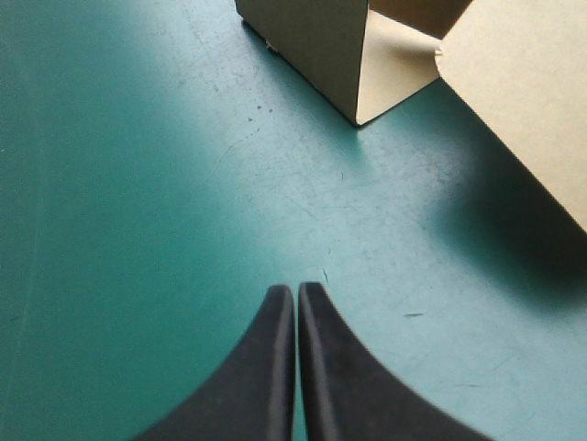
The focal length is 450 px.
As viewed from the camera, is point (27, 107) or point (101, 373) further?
point (27, 107)

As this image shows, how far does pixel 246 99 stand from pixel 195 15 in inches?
5.25

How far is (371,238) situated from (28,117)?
31.0 cm

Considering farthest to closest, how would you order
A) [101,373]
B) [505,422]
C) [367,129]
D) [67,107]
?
[67,107] → [367,129] → [101,373] → [505,422]

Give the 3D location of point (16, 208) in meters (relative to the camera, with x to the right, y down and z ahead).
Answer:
(-0.199, 0.007, 0.334)

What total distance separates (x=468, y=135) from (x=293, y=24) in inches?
5.73

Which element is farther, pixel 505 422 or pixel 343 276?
pixel 343 276

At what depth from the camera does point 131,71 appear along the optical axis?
1.309ft

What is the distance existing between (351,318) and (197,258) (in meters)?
0.102

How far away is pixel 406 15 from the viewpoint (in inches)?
13.80

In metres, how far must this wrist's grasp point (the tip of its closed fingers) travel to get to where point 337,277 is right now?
0.140

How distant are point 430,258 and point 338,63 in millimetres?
138

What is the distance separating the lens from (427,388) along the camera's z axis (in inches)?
8.60

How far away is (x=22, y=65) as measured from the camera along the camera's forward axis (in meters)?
0.433

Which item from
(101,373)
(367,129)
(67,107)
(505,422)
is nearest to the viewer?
(505,422)

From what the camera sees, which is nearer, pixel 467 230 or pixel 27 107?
pixel 467 230

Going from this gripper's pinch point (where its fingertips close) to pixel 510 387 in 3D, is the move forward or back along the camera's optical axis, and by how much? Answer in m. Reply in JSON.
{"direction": "forward", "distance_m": 0.093}

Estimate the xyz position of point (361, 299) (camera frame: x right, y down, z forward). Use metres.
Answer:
(0.039, 0.055, 0.248)

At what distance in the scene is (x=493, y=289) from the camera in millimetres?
238

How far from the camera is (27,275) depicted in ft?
0.982

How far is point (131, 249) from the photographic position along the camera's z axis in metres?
0.295

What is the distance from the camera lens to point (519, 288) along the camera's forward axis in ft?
0.774

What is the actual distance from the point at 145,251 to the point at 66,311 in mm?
57

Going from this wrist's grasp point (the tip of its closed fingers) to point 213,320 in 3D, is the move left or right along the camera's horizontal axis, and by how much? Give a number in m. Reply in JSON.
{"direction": "left", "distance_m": 0.045}

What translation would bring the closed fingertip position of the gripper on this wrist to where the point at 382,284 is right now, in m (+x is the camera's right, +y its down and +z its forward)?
(0.049, 0.016, 0.131)

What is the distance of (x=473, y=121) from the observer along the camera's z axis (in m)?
0.300

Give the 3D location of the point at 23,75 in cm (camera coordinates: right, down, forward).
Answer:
(-24.7, -11.3, 42.5)
